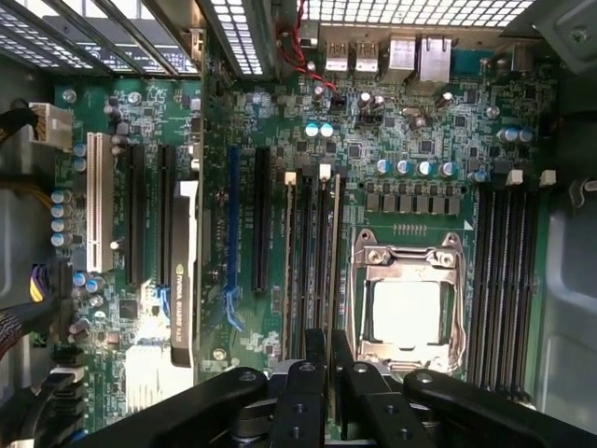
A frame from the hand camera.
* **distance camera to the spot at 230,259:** 23.5 cm
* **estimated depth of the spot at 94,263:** 22.5 cm
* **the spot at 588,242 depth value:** 21.1 cm
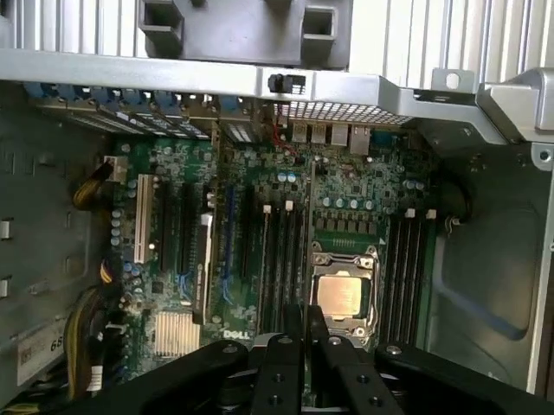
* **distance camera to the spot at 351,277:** 33.4 cm
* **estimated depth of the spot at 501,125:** 19.6 cm
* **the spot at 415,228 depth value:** 33.6 cm
